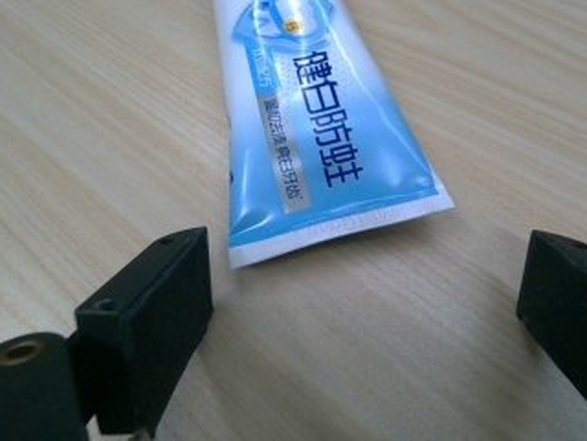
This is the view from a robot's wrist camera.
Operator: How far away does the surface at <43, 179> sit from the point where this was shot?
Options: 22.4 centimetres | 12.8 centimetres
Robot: 12.8 centimetres
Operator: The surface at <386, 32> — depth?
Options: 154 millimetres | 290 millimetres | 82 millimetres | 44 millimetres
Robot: 154 millimetres
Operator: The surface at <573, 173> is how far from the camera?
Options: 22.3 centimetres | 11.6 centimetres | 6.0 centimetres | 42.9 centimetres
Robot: 11.6 centimetres
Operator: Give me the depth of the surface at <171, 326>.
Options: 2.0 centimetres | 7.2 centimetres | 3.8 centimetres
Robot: 7.2 centimetres
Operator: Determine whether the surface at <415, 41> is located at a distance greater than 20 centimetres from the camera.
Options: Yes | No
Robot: No
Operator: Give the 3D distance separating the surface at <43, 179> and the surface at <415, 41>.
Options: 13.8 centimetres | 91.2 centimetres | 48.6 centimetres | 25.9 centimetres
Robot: 13.8 centimetres
